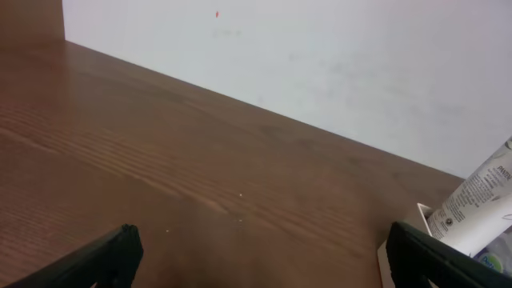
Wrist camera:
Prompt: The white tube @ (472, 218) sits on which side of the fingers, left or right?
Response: right

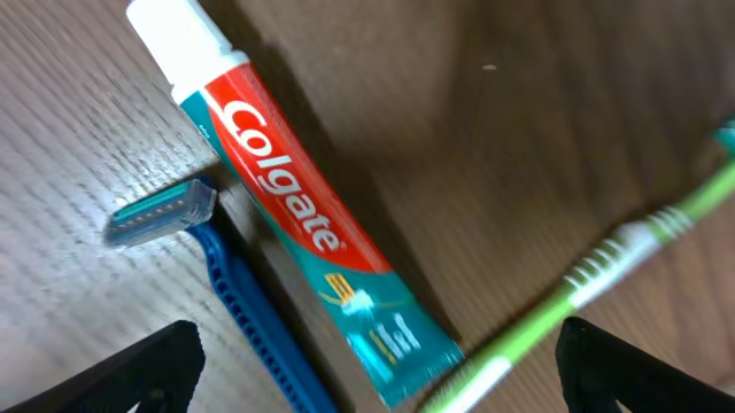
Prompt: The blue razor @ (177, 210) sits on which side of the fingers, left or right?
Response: left

